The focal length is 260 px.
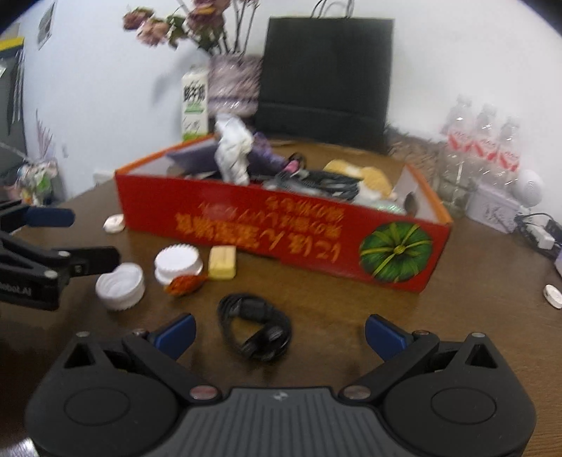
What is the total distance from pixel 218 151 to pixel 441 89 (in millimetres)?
493

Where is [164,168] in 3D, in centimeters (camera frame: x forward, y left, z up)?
(31.0, 15.6, 11.3)

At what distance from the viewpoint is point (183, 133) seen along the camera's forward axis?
58.9cm

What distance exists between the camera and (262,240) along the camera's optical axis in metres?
0.23

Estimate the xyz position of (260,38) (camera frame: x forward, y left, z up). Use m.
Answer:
(0.476, 0.052, 0.528)

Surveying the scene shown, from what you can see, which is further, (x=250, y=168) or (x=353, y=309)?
(x=250, y=168)

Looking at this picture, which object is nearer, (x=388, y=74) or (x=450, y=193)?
(x=388, y=74)

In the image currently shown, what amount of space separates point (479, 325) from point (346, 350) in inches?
5.38

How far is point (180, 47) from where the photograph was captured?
56.5 cm

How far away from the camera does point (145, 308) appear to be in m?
0.18

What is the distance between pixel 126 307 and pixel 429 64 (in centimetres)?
65.4

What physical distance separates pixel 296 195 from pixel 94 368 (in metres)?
0.17

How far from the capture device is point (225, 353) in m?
0.16

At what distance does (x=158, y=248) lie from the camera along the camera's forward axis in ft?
0.81

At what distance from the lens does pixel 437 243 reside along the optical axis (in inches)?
7.13

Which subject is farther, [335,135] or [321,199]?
[335,135]

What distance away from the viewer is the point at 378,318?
0.12 meters
